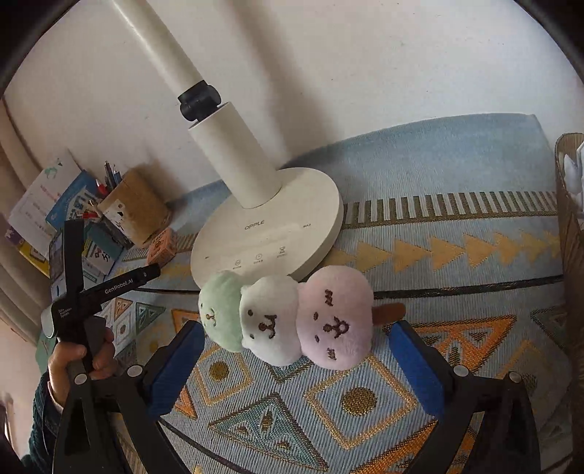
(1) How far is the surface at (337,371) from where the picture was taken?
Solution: about 11.5 cm
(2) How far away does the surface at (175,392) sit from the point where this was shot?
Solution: about 7.0 cm
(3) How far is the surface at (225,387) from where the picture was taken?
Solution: about 13.4 cm
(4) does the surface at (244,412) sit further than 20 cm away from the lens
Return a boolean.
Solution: false
